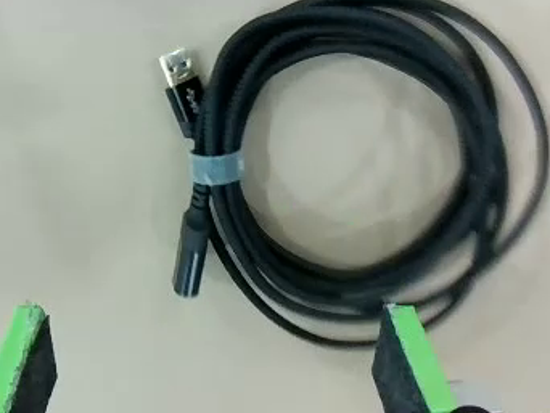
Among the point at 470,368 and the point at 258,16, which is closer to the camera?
the point at 258,16

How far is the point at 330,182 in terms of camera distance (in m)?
0.228

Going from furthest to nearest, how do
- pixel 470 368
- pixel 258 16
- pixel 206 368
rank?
pixel 206 368
pixel 470 368
pixel 258 16

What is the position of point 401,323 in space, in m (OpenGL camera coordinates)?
(0.029, -0.027, -0.130)

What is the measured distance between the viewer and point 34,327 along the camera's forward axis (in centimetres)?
11.9

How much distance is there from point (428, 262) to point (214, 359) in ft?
0.359

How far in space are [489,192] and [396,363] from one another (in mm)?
99

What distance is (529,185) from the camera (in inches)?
8.47

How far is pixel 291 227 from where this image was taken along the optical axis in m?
0.237

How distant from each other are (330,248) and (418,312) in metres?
0.046

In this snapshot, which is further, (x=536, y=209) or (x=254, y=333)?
(x=254, y=333)

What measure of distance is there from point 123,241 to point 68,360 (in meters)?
0.080

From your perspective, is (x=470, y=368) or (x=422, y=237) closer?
(x=422, y=237)

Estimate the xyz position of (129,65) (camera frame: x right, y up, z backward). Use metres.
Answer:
(-0.058, 0.058, -0.227)

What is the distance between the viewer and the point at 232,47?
196 mm

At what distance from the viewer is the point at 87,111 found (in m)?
0.236

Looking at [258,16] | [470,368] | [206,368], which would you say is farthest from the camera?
[206,368]

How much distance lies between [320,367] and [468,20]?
15.8 cm

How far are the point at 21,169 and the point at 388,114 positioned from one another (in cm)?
16.4

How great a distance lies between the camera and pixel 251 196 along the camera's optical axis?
0.772ft

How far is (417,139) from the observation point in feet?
0.713

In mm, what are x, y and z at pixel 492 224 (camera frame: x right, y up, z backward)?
(83, -7, -210)

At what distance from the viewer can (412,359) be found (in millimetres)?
119
